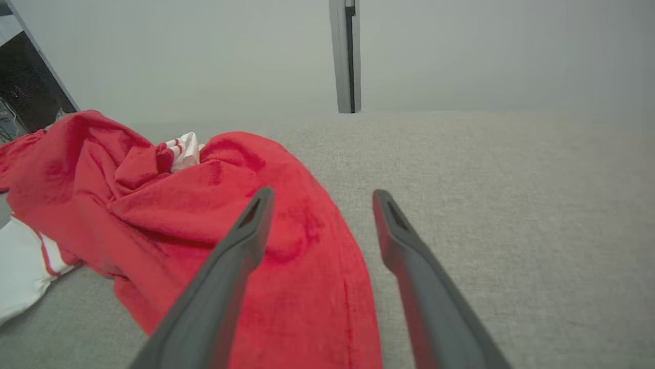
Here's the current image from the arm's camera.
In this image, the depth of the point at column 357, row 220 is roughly 20 cm.
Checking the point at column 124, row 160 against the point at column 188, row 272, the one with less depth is the point at column 188, row 272.
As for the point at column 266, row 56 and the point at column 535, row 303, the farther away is the point at column 266, row 56.
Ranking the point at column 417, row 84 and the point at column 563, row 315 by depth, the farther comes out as the point at column 417, row 84.
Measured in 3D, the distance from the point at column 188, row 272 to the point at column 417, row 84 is 61 cm.
